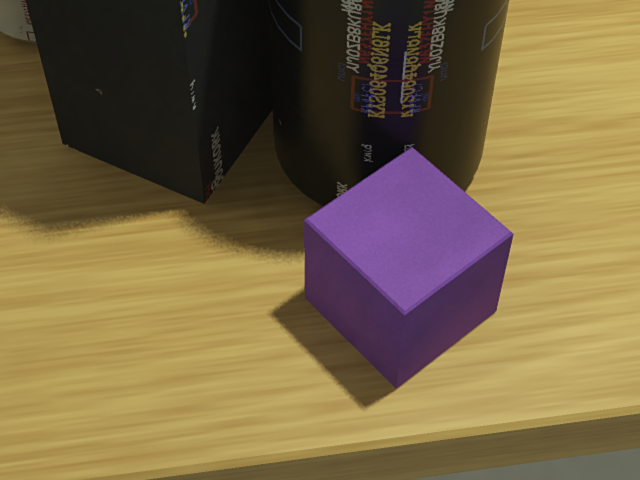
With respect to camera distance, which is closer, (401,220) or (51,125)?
(401,220)

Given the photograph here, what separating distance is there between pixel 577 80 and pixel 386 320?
155mm

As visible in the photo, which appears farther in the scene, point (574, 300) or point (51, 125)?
point (51, 125)

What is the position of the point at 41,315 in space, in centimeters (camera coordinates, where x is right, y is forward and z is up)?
(-9.2, 40.3, -2.5)

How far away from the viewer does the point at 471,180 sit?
0.438 m

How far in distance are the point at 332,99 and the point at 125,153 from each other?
0.297 ft

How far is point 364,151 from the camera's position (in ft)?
1.284

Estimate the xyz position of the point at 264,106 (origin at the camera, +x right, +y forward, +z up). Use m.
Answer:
(-0.020, 0.447, 0.049)

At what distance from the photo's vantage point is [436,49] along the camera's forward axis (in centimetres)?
35.6

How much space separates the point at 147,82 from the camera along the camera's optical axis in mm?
390

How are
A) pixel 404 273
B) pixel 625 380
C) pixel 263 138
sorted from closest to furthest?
1. pixel 404 273
2. pixel 625 380
3. pixel 263 138

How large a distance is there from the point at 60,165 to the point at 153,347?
0.283ft

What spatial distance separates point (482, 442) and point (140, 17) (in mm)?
169

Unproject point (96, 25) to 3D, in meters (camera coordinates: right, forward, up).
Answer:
(-0.070, 0.380, 0.067)

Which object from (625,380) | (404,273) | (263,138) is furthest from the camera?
(263,138)

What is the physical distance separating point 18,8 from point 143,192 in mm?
90

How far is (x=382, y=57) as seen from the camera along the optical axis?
35.6 centimetres

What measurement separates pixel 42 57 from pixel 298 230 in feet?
0.343

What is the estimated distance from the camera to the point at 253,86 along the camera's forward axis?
1.409ft

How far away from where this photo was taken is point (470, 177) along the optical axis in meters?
0.428

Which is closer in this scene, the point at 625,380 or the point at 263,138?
the point at 625,380

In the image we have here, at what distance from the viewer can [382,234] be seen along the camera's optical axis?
367mm

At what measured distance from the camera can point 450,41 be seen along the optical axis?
14.00 inches
